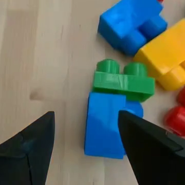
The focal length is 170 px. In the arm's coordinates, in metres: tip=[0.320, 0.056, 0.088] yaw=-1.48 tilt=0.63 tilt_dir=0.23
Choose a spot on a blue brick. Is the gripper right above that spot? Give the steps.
Blue brick: pixel (105, 126)
Going straight down, the gripper lands at: (85, 126)
Offset right in the image ≈ 0.019 m
Offset up in the image ≈ 0.000 m
Image right, in the arm's axes = (cos(yaw), sin(yaw)) = (cos(-1.48), sin(-1.48)) = (0.091, -0.996)
Image up, in the arm's axes = (-sin(yaw), cos(yaw)) = (0.996, 0.091)
Move = offset right · image right + offset up · image up = 0.019 · (0.091, -0.996) + 0.000 · (0.996, 0.091) = (0.002, -0.019) m
Goal = tip + move = (0.320, 0.056) + (0.002, -0.019) = (0.322, 0.037) m
Length of the move = √(0.002² + (-0.019)²) = 0.019 m
Lined up (within 0.02 m)? 0.019 < 0.02, so yes
